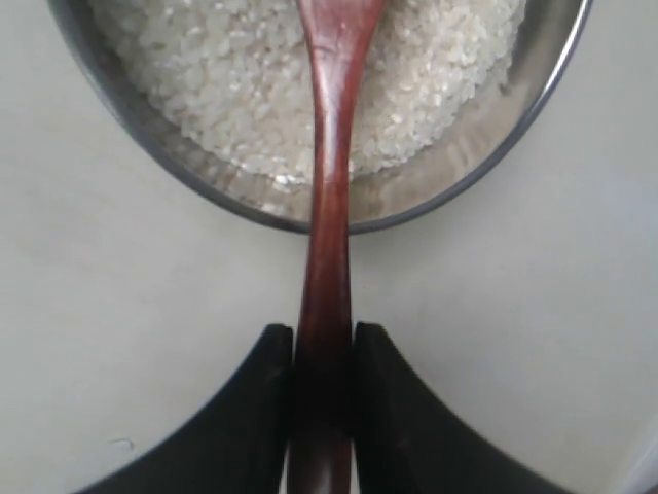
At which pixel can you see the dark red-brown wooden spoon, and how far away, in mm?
(327, 206), 104 mm

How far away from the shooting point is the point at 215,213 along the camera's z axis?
7.05 inches

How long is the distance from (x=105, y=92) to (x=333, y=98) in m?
0.044

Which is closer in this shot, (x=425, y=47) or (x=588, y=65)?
(x=425, y=47)

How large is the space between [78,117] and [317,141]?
3.27 inches

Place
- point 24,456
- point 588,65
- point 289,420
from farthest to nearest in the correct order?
1. point 588,65
2. point 24,456
3. point 289,420

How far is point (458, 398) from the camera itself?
29.1 cm

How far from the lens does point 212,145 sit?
0.130 meters

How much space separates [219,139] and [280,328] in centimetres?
5.1

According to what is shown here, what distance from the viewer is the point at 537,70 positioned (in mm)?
149

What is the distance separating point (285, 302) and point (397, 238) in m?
0.058

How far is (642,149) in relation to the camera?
0.291 m

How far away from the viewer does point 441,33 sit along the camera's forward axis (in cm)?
15.1

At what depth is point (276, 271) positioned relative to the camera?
0.201 m

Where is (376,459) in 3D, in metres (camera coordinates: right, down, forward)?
(0.008, 0.037, 0.081)

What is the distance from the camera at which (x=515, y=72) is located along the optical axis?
0.505ft

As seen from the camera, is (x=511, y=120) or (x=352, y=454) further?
(x=511, y=120)

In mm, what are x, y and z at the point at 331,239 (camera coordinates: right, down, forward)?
(1, 3, 104)
